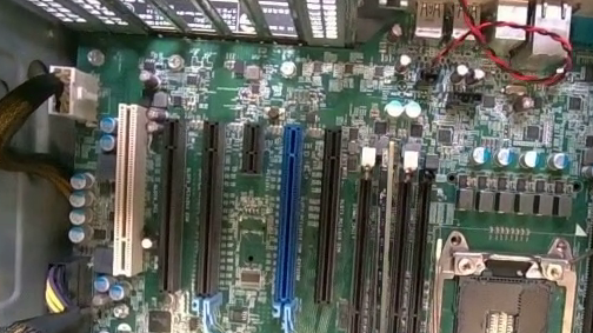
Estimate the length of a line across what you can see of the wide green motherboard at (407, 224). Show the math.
Actual span ≈ 26.7 cm
Opposite edges: (82, 236), (592, 218)
Span in the image = √((592 - 82)² + (236 - 218)²) = 510 px
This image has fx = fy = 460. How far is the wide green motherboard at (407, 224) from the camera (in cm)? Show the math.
Distance = focal length · actual span / span in the image = 460 · 26.7 / 510 = 24.1 cm
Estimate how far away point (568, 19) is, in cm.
20.6
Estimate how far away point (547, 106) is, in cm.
23.8
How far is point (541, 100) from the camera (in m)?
0.24
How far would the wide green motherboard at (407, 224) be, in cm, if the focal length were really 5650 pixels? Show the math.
Distance = focal length · actual span / span in the image = 5650 · 26.7 / 510 = 295.8 cm
